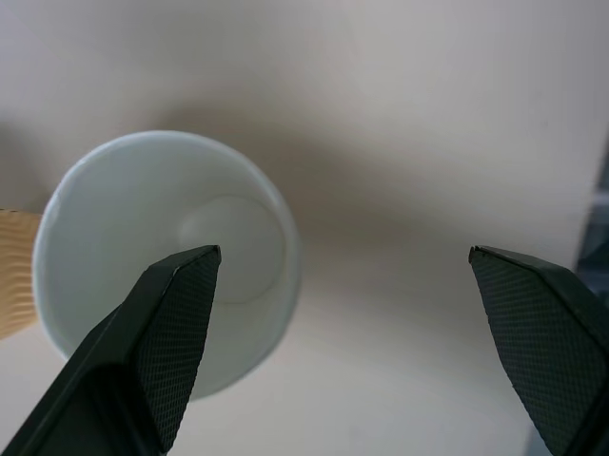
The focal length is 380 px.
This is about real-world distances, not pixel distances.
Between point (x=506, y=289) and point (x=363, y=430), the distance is 0.138 metres.
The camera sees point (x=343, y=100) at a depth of 0.182 metres.
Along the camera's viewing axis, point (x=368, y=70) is 0.181 metres out.
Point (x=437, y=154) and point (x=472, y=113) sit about 0.026 metres from each other.
